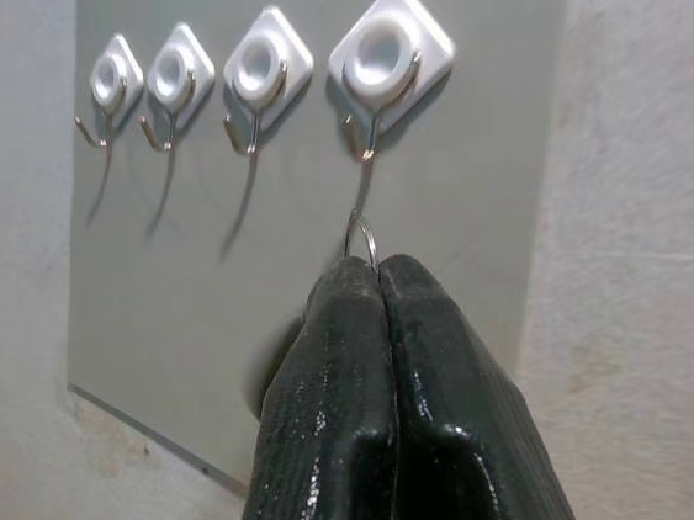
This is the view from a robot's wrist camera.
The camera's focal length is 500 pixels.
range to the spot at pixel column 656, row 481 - 141mm
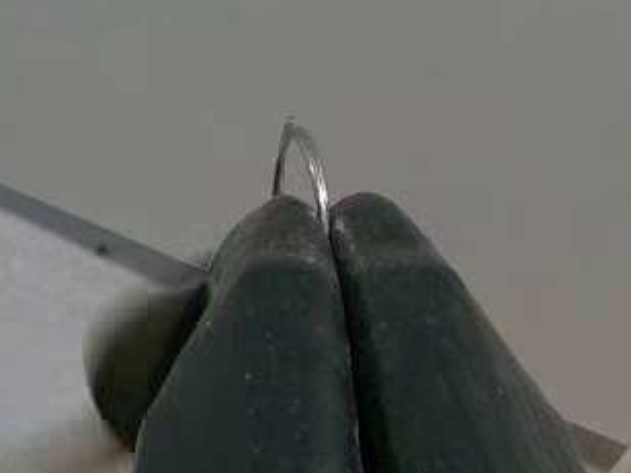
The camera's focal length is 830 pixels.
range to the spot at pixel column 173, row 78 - 195mm
